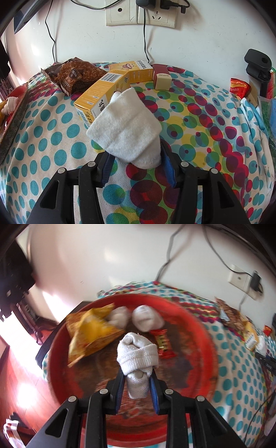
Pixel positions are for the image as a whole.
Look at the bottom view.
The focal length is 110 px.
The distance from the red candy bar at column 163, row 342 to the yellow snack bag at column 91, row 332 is 0.128 meters.
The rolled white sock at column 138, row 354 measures 0.040 meters across.
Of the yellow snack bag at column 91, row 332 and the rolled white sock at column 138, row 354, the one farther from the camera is the yellow snack bag.
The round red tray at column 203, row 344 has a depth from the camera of 0.188 meters.
